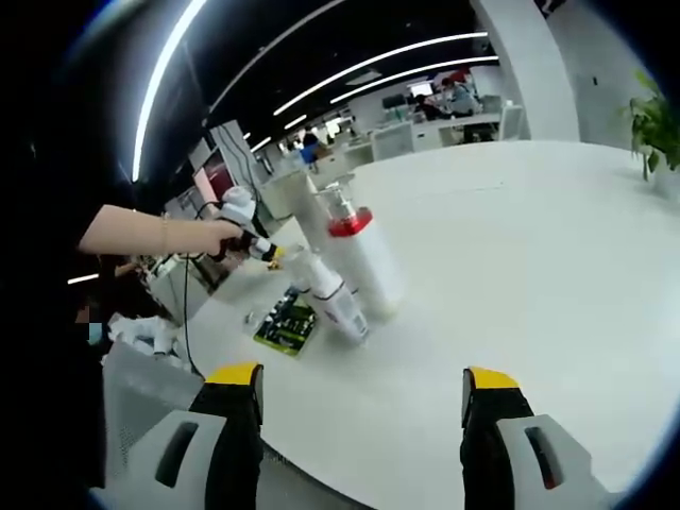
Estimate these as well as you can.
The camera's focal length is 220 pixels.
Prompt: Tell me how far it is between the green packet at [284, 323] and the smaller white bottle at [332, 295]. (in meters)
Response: About 0.157 m apart.

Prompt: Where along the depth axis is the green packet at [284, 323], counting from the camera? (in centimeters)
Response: Roughly 32.3 cm from the viewpoint.

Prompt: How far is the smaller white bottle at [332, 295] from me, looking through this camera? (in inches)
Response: About 8.1 in from the camera.

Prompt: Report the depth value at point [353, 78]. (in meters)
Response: Roughly 3.869 m from the viewpoint.

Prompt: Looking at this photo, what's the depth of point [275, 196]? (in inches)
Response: Approximately 138.6 in.

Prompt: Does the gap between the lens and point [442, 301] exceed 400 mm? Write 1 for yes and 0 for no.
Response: 0

